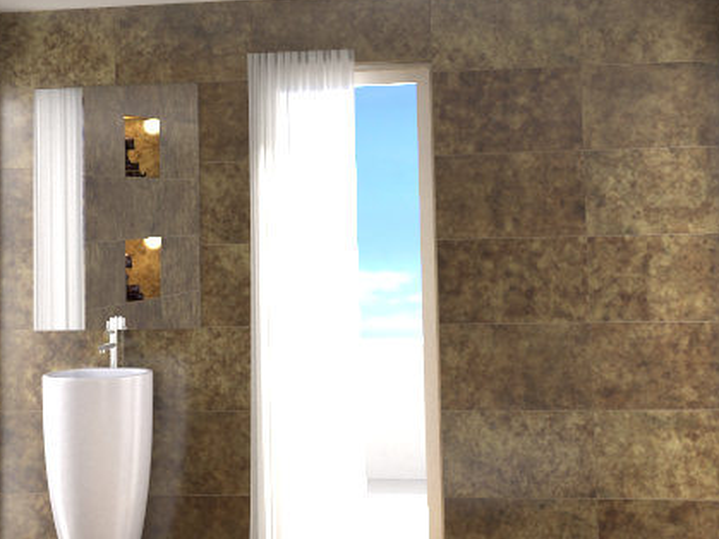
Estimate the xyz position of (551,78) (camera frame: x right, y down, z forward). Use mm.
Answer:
(814, -809, 6211)

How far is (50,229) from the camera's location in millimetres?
6697

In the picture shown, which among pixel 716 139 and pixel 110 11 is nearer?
pixel 716 139

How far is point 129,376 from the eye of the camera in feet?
20.6

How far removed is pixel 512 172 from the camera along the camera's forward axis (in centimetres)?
627

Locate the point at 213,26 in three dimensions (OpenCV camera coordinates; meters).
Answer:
(-0.65, -1.08, 6.51)

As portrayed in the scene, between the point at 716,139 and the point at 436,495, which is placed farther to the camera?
the point at 436,495

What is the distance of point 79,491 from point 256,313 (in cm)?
102

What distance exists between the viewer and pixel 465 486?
637 centimetres

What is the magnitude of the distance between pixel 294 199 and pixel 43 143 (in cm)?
120

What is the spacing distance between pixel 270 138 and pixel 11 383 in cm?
161

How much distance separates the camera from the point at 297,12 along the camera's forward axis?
6.43m

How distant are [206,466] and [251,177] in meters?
1.26

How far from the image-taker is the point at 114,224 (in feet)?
21.8

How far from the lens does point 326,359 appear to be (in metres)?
6.43

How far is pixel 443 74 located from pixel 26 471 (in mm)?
2541

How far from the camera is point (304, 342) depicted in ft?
21.3

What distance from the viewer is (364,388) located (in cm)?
908

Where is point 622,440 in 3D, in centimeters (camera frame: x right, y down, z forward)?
(108, 69, 622)

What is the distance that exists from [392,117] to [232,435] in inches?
623
